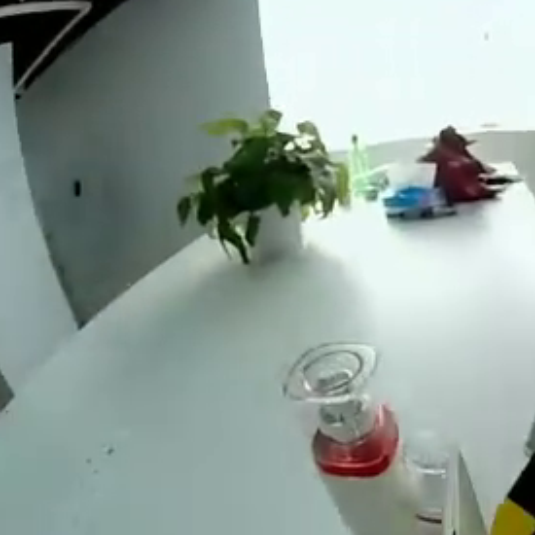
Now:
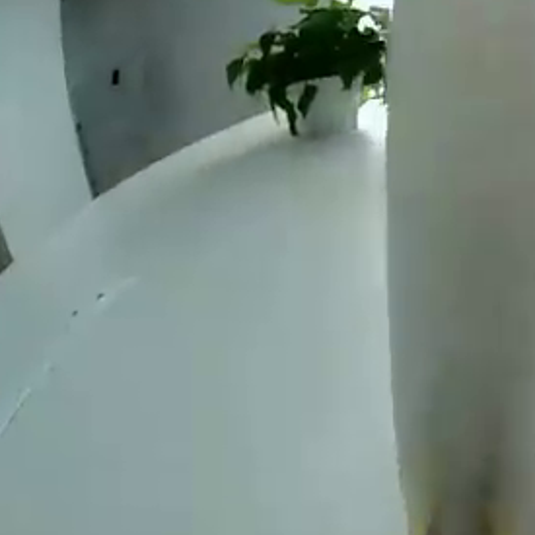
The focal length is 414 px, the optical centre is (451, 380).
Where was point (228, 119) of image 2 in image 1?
[188, 224]
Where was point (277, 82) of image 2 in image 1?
[223, 215]
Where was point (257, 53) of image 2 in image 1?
[201, 188]
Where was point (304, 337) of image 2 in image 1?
[271, 487]
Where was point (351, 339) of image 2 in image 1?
[303, 486]
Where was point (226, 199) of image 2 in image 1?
[196, 346]
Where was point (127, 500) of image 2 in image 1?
out of view
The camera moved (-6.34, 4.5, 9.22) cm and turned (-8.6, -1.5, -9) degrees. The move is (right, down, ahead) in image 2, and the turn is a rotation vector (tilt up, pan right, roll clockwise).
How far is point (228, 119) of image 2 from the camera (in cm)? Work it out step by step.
In image 1: (188, 224)
Lens distortion: too large to triangulate
Depth by eye ≈ 196.6 cm
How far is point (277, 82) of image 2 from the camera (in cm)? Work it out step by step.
In image 1: (223, 215)
Lens distortion: too large to triangulate
Depth by eye ≈ 59.9 cm
